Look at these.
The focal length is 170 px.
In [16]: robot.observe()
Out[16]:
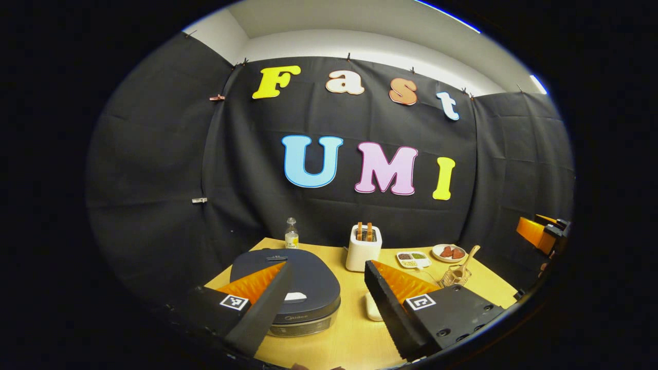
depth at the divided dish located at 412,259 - 0.637 m
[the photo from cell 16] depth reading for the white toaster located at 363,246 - 0.556 m
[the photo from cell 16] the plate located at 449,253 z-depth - 0.625 m
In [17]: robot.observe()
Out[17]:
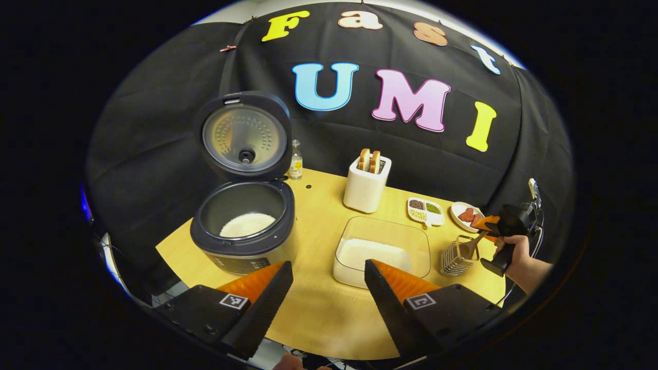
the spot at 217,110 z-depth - 0.233 m
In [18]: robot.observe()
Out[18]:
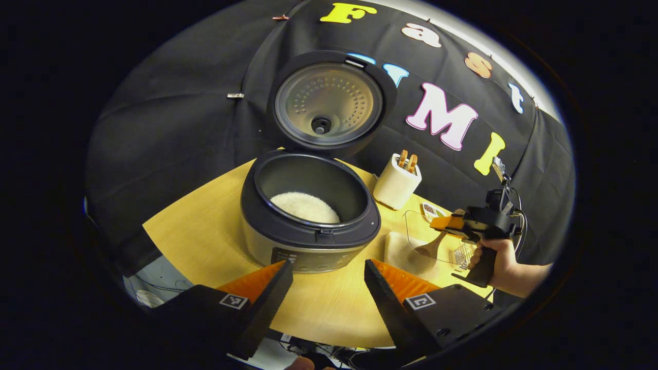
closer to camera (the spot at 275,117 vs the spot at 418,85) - the spot at 275,117
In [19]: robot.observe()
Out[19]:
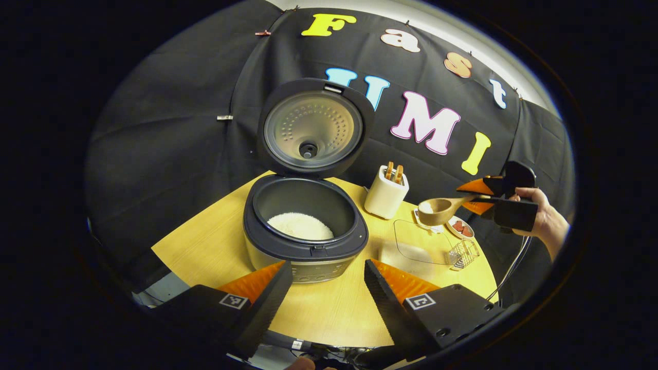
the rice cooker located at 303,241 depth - 0.224 m
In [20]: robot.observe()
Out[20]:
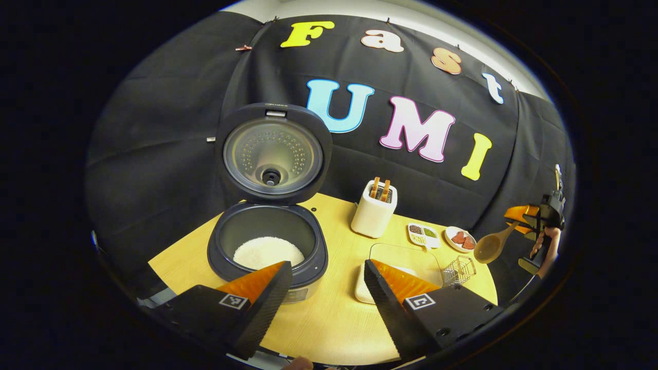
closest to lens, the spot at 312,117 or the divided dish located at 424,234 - the spot at 312,117
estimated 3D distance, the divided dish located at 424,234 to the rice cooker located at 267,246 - 0.617 m
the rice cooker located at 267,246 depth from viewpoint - 0.353 m
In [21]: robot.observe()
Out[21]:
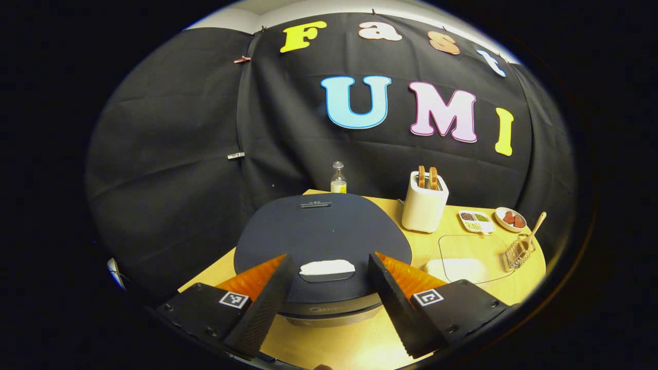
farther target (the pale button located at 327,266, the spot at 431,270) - the spot at 431,270
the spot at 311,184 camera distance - 0.824 m
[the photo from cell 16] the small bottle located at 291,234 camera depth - 0.693 m
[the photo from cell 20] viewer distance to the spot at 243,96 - 0.703 m
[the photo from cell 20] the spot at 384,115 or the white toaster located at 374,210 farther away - the spot at 384,115
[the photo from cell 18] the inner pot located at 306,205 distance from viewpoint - 0.345 m
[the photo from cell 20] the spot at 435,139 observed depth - 0.645 m
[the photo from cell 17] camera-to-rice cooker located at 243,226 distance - 0.360 m
